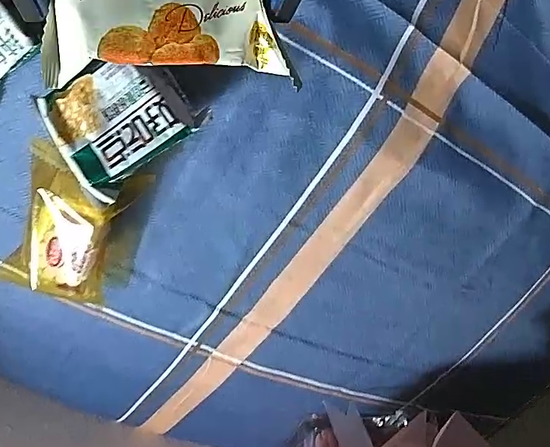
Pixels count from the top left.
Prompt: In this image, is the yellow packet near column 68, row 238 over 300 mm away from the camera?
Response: No.

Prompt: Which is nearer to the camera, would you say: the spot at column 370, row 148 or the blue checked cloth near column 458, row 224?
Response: spot at column 370, row 148

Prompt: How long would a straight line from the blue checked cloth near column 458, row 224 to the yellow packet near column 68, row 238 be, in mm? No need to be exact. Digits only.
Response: 246

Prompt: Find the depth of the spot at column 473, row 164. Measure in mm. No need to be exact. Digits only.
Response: 272

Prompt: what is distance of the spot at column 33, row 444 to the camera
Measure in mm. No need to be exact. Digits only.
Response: 350

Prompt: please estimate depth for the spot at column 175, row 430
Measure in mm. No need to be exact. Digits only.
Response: 428

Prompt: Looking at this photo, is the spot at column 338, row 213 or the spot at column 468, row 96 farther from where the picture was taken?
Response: spot at column 338, row 213

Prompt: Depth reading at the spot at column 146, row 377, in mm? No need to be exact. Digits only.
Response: 371

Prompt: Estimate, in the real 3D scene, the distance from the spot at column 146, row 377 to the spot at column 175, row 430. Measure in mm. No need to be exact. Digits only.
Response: 98

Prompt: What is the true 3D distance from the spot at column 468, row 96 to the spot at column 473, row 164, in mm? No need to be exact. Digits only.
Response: 47

